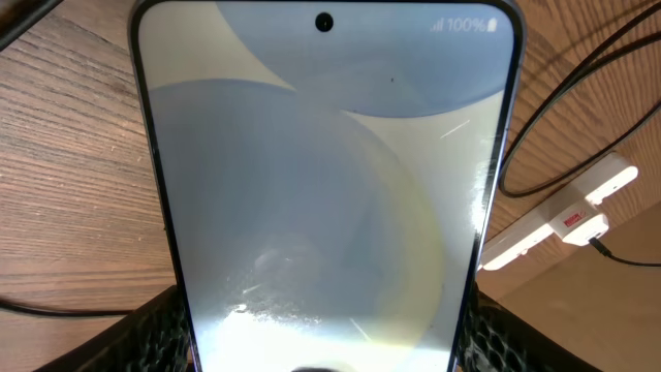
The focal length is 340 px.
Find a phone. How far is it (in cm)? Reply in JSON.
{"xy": [326, 106], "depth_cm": 6.7}
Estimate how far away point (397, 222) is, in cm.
7.6
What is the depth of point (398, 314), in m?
0.09
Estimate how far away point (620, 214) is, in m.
0.60
